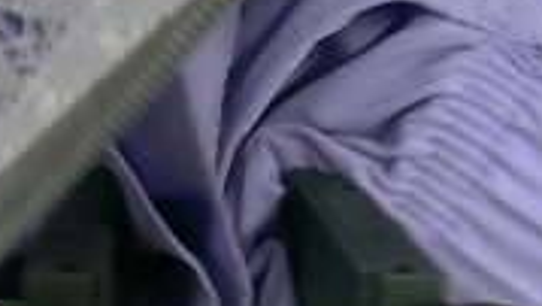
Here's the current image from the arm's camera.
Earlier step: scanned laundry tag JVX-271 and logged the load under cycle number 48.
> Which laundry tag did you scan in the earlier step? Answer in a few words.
Tag JVX-271
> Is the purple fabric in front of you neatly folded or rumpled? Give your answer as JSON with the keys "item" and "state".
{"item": "purple fabric", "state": "rumpled"}
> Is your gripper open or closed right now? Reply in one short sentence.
Your gripper is open, with a gap between its two dark fingers.
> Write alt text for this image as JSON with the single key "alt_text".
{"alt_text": "Close-up of two dark gripper fingers at rumpled lavender fabric with a gathered section, beside a pale patterned material with a grey-green ribbed edge."}
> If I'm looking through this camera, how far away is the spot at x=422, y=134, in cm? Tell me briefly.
Somewhere near 11.0 cm.
